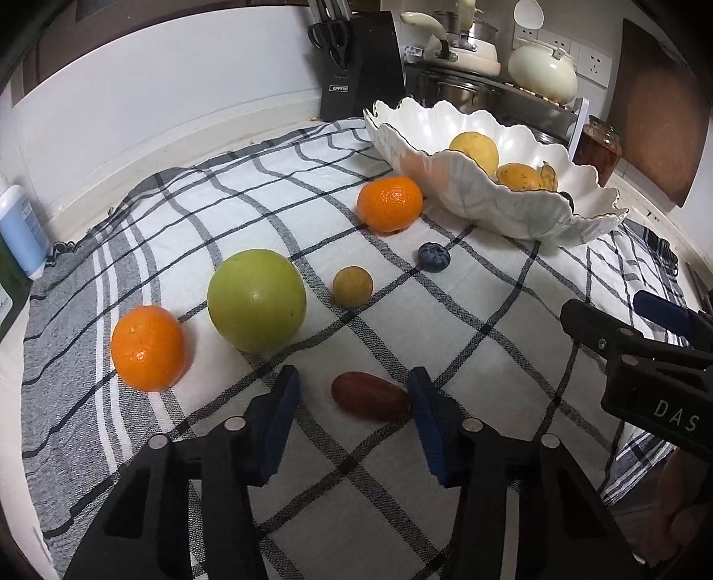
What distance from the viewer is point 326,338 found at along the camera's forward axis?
5.60 inches

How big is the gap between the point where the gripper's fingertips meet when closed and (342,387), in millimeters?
20

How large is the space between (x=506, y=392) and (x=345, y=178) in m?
0.237

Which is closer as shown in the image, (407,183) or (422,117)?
(407,183)

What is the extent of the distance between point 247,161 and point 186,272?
0.188m

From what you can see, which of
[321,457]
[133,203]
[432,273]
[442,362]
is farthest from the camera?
[133,203]

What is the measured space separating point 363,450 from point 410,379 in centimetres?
3.8

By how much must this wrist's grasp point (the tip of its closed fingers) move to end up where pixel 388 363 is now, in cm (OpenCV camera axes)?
(1.8, -0.5, 0.3)

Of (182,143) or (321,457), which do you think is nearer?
(321,457)

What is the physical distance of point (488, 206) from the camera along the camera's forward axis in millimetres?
161

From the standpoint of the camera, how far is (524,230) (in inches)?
6.45

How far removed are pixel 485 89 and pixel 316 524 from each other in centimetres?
66.8

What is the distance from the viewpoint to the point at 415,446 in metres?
0.107

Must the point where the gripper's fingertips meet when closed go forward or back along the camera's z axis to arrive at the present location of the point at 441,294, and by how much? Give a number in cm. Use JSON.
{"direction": "forward", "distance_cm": 3.3}

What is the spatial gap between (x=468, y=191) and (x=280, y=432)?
172 millimetres

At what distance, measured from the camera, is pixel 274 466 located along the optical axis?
2.57 inches

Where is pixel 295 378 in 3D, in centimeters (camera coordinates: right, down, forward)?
(-2.4, 3.1, 11.0)

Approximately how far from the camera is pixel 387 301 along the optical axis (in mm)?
159

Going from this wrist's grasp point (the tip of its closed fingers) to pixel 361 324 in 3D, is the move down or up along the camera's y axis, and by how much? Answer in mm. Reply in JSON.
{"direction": "up", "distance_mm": 23}

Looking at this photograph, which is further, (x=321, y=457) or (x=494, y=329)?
(x=494, y=329)

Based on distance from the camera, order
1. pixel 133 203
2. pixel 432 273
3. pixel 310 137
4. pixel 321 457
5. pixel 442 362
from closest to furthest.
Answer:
pixel 321 457 < pixel 442 362 < pixel 432 273 < pixel 133 203 < pixel 310 137

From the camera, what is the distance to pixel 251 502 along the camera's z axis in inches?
3.48

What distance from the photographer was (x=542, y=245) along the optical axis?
0.203 metres

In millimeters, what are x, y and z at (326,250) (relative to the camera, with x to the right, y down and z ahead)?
(-18, -36, 187)

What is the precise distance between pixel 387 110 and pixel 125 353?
32.9cm

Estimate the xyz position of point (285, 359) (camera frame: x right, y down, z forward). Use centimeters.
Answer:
(-3.4, 2.8, 13.4)

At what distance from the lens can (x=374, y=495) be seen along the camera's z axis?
0.306ft
